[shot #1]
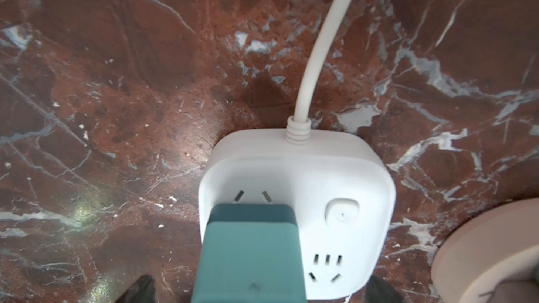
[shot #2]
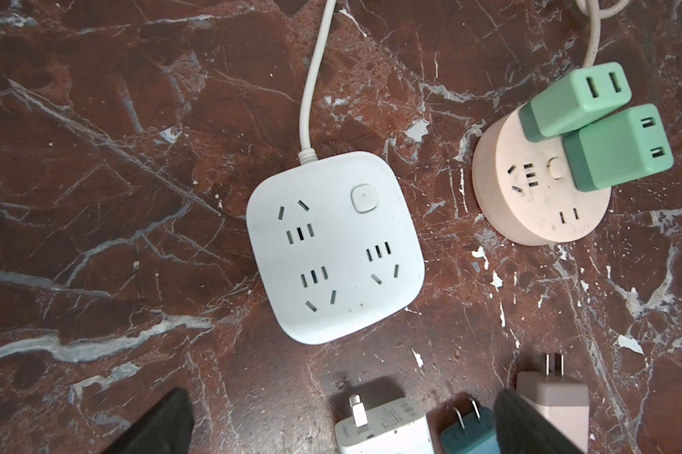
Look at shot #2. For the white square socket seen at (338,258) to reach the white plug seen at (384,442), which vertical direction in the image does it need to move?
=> Down
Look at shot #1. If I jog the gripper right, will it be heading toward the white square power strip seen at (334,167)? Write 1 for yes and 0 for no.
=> 1
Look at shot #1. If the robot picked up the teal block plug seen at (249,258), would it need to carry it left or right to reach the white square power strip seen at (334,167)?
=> Right
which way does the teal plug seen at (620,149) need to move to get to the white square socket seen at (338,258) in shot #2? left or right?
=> Left
